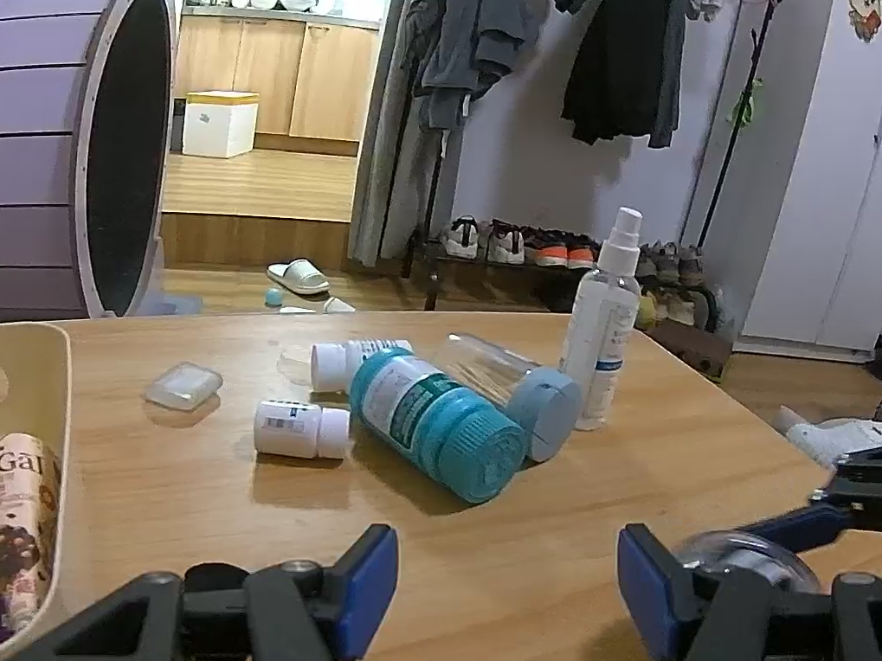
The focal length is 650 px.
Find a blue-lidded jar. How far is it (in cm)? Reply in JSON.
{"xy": [437, 420], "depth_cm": 30.2}
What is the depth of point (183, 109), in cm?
272.3
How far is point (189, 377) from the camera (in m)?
0.340
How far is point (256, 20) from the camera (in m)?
2.805
